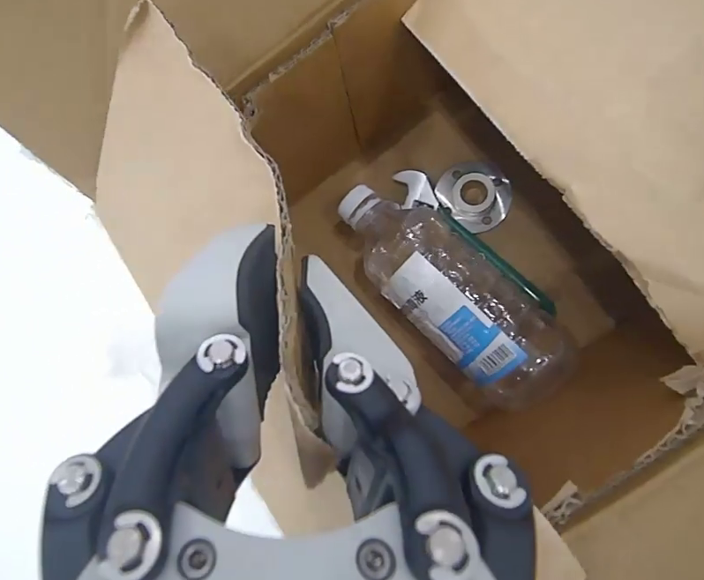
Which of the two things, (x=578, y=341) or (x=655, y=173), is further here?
(x=578, y=341)

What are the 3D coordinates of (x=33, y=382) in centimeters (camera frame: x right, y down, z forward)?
(-31.1, 9.2, 37.5)

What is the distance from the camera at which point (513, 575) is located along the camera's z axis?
0.07m

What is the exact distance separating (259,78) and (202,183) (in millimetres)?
96

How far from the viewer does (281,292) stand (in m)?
0.11

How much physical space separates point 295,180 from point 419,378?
0.18 m

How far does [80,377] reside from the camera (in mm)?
370

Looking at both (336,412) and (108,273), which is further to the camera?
(108,273)

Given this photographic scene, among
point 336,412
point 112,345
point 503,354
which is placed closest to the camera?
point 336,412

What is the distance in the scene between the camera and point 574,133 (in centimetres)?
20.1

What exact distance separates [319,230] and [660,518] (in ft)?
0.87

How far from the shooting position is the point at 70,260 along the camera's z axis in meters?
0.38

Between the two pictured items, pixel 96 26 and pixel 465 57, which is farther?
pixel 465 57

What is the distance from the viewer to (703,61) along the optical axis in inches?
7.24

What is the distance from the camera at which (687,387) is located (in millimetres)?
190

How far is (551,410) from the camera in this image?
0.27 metres

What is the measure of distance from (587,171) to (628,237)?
34 millimetres

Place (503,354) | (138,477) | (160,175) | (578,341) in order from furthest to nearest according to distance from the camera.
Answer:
(578,341) > (503,354) > (160,175) > (138,477)

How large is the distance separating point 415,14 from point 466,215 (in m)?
0.16

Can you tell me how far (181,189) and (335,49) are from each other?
5.00 inches

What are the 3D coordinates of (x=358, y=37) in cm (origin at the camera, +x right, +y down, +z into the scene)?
(0.4, -13.4, 21.7)

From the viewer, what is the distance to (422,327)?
0.29 meters

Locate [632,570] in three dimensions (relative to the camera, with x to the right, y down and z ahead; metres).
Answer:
(0.099, 0.099, 0.159)
